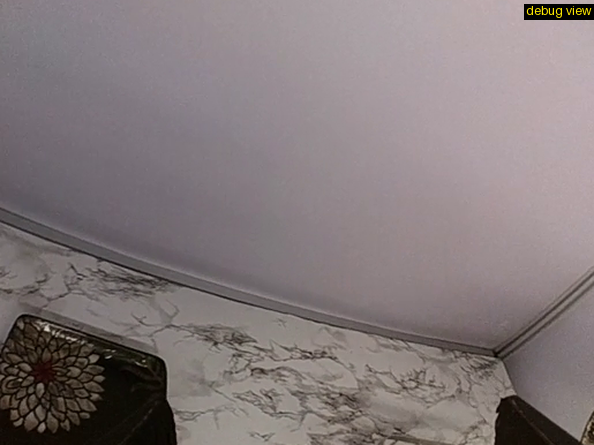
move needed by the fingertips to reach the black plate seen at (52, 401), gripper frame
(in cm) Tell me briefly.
The move is 29.3 centimeters to the left, 20.9 centimeters down and 14.1 centimeters forward.

